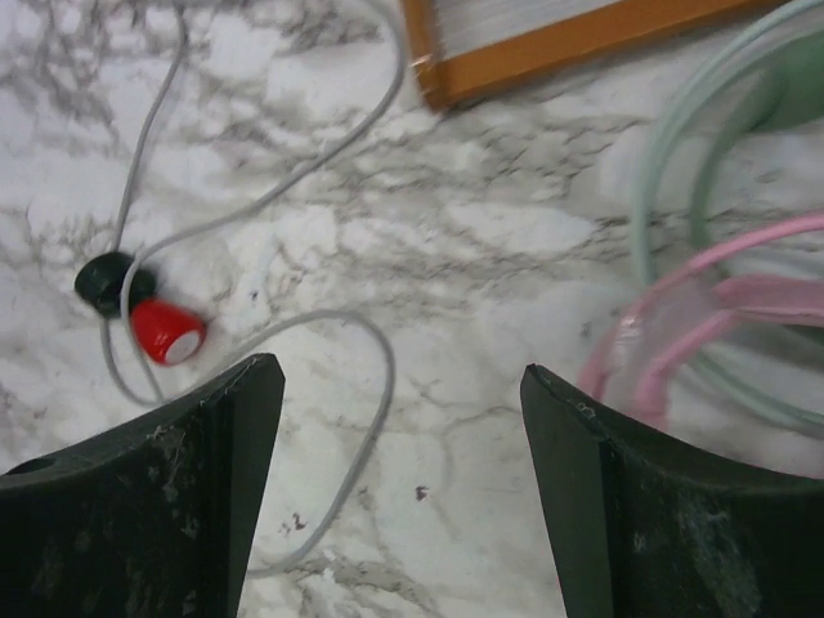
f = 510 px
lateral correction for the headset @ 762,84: Right.
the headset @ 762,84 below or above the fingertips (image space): Above.
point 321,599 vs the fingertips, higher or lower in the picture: Lower.
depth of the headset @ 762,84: 8 inches.
